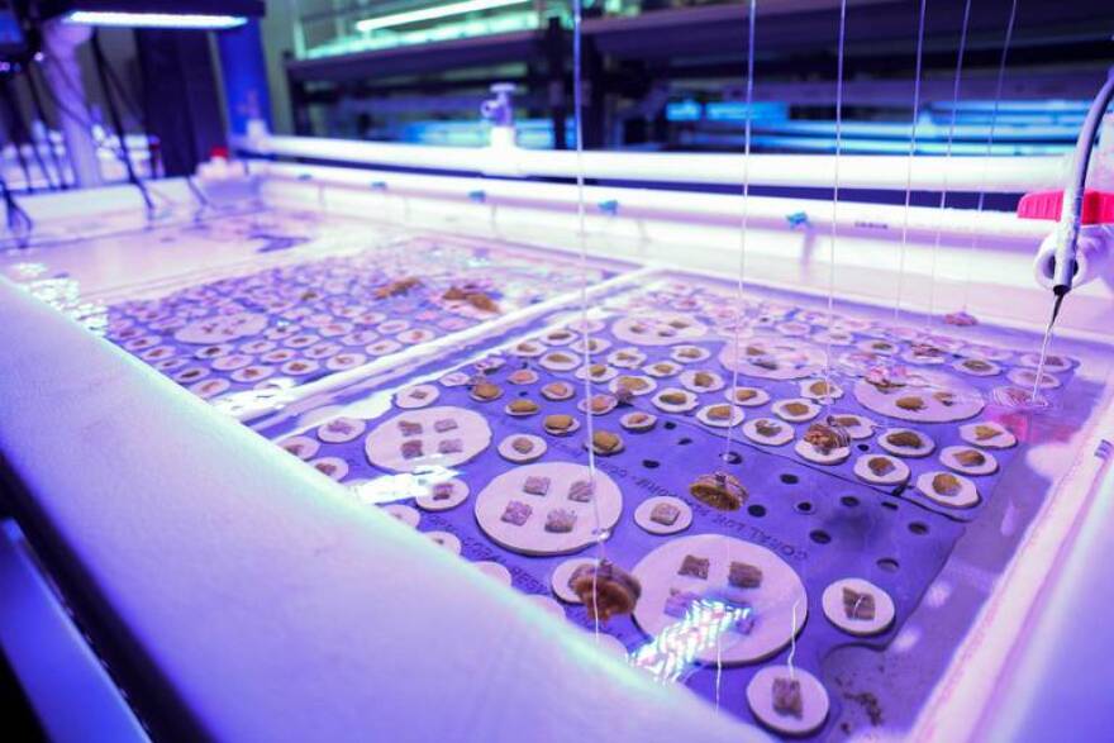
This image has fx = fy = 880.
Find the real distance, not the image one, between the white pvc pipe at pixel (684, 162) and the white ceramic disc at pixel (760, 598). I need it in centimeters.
about 60 cm
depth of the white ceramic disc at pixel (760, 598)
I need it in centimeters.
about 41 cm
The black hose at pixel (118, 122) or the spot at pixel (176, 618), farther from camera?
the black hose at pixel (118, 122)
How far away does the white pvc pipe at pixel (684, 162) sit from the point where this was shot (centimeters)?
about 92 cm
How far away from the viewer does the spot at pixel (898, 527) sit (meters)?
about 0.45 m
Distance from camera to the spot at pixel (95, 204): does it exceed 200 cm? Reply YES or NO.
NO
